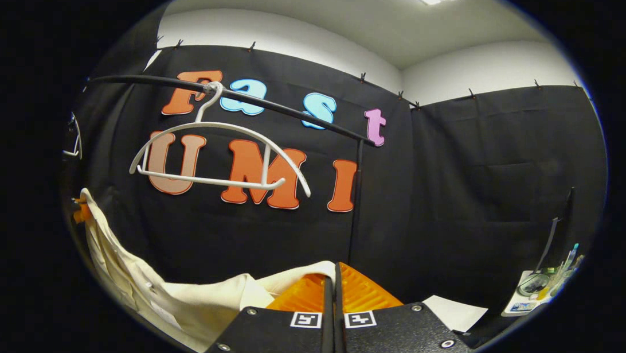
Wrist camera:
**Question:** Which is further into the scene, the spot at column 479, row 204 or the spot at column 422, row 205?
**Answer:** The spot at column 422, row 205 is deeper.

**Question:** What depth would a depth sensor at the camera report for the spot at column 343, row 245? Roughly is fine.
**Answer:** Its depth is about 102 cm.

**Question:** The spot at column 220, row 247 — depth? Roughly is fine.
**Answer:** Its depth is about 77 cm.

**Question:** Of the two, the spot at column 333, row 162 and the spot at column 223, row 227, which one is farther back?
**Answer:** The spot at column 333, row 162 is the more distant one.

**Question:** The spot at column 375, row 96 — depth? Roughly is fine.
**Answer:** That's 124 cm.

**Question:** I'd like to know the distance between the spot at column 479, row 204 and the spot at column 422, row 205. Roughly is fine.
**Answer:** It comes to 46 cm.

